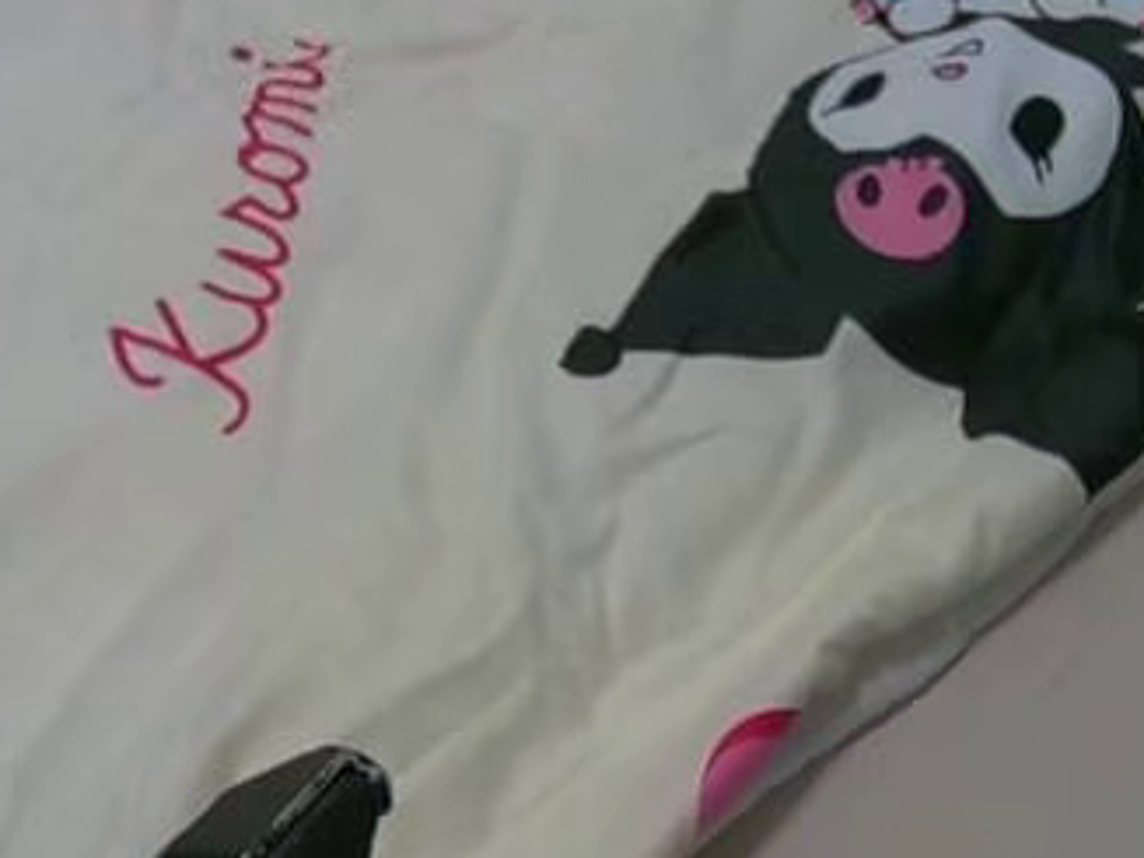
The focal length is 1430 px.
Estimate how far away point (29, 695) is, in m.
0.381
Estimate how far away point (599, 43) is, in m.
0.472
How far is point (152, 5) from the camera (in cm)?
46.8
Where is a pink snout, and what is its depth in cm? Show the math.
Location: (904, 208)
Endpoints: (837, 210), (963, 210)
Apparent span = 963 − 837 = 126 px
True span ≈ 3.9 cm
Distance from the camera = focal length × true span / apparent span = 1430 × 3.9 / 126 = 44.3 cm
